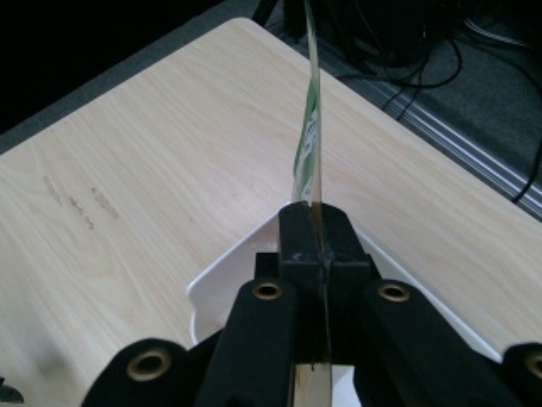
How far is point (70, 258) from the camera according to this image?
367mm

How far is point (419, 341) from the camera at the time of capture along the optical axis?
0.189ft

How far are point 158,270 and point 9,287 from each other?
0.145 metres

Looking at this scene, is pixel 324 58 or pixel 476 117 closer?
pixel 476 117

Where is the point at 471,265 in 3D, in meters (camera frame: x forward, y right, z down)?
(0.351, 0.193, 0.059)

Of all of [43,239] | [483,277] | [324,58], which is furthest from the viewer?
[324,58]

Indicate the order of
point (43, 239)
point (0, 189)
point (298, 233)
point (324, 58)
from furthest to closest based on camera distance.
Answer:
point (324, 58)
point (0, 189)
point (43, 239)
point (298, 233)

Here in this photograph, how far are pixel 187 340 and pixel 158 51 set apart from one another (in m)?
1.283

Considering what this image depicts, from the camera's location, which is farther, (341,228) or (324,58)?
(324,58)

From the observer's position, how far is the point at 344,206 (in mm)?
386

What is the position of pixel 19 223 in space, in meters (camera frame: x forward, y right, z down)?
(0.387, -0.266, 0.021)

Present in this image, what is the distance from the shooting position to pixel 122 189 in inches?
15.84

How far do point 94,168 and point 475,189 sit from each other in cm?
41.8

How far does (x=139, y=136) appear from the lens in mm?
435

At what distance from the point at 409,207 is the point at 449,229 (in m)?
0.044

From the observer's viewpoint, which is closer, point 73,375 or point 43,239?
point 73,375

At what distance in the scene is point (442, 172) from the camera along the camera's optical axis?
0.400 meters

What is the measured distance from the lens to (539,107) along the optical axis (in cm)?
124.0

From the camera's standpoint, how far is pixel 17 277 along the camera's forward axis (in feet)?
1.180

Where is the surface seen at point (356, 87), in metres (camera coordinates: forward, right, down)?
(1.308, 0.305, -0.413)

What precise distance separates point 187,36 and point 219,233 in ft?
4.153

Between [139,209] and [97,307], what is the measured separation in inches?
4.14

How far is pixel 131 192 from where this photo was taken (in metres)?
0.400
